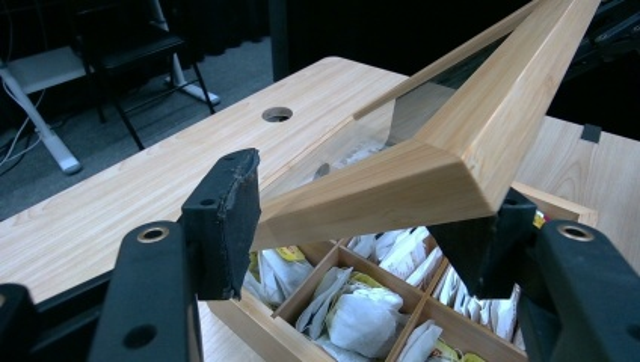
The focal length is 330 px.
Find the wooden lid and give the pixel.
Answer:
(423, 177)

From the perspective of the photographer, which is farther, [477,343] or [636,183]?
[636,183]

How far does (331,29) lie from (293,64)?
0.284 meters

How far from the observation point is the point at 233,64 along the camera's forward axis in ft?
7.821

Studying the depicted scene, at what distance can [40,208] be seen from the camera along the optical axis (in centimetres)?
38.5

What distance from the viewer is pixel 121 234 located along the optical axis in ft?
1.155

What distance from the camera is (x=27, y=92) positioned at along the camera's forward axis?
1.564 m

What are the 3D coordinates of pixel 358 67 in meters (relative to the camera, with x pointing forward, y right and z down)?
(0.660, 0.077, -0.231)

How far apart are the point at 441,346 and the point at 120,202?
14.68 inches

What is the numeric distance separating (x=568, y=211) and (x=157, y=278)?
30.5 cm

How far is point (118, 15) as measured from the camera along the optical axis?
1.679 m

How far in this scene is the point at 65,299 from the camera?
0.066 metres

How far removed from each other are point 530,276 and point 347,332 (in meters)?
0.160

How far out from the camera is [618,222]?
13.51 inches

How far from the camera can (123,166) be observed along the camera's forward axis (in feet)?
1.444

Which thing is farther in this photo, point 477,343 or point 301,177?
point 301,177

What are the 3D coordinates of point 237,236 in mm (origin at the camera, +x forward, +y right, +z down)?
(87, -22, 15)

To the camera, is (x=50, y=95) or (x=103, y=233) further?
(x=50, y=95)
